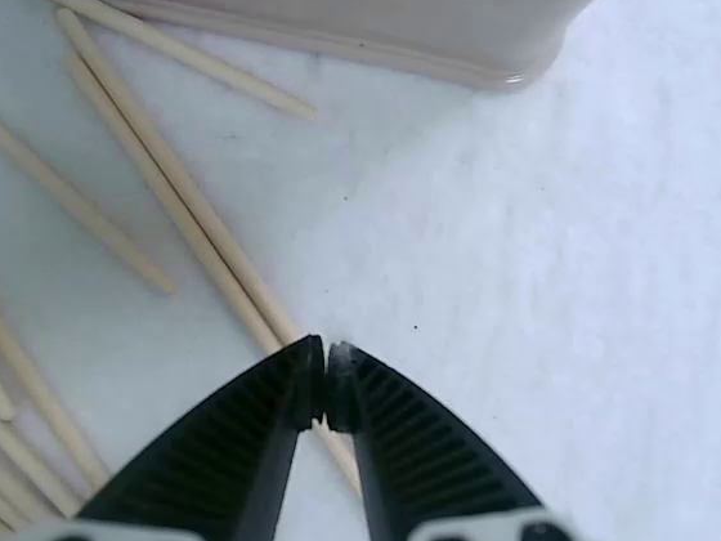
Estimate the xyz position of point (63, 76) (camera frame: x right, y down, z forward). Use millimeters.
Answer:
(-91, -59, 177)

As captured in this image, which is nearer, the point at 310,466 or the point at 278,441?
the point at 278,441

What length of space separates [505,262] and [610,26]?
7.8cm

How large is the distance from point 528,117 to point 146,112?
11.6cm

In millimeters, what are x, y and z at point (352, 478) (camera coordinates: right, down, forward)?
(-3, 62, 173)

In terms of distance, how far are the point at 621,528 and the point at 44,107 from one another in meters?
0.215

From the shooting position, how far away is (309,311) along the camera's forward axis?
17.6cm

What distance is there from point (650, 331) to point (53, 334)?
7.05 inches

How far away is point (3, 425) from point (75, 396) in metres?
0.023

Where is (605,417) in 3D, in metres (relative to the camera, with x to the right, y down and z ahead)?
(0.073, 0.044, 0.176)

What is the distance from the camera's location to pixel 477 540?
77 millimetres

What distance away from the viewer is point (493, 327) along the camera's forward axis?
6.95 inches

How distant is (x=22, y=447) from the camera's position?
17.2 centimetres

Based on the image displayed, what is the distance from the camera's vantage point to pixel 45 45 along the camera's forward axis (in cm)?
17.8

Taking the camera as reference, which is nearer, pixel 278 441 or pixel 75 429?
pixel 278 441

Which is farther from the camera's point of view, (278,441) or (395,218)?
(395,218)

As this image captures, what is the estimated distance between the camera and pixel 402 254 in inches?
6.96

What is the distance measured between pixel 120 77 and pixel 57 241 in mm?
53

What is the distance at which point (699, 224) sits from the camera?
0.179m

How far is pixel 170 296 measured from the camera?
175mm

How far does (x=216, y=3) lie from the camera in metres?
0.166
